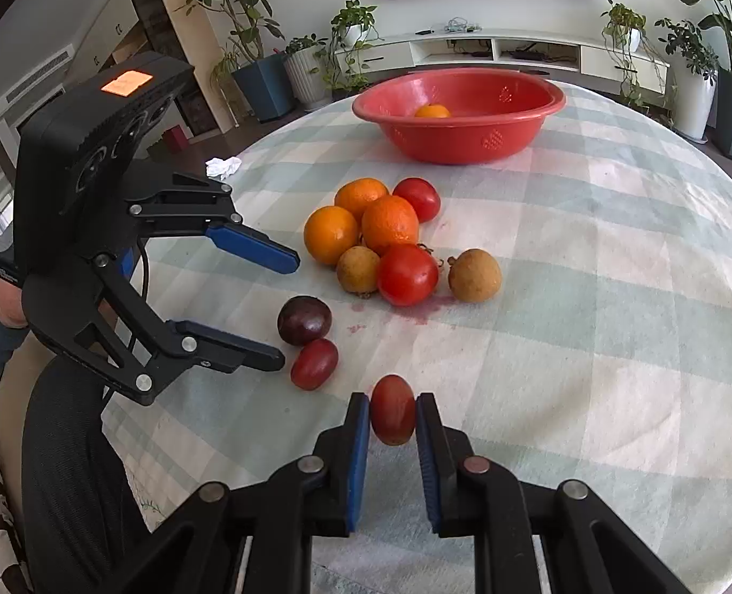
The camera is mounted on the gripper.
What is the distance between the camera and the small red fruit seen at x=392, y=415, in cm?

11.4

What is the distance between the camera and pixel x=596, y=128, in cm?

26.9

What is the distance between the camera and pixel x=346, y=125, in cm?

38.9

